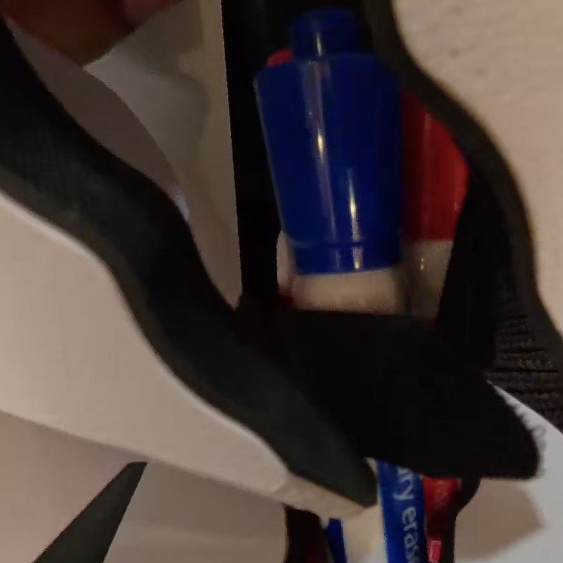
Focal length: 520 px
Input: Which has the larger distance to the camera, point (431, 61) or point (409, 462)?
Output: Point (409, 462).
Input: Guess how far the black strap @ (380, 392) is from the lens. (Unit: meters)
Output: 0.063 meters.
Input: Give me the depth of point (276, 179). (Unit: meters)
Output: 0.068 meters.
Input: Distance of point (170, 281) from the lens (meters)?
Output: 0.052 meters.
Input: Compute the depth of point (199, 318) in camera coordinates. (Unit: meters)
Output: 0.055 meters.
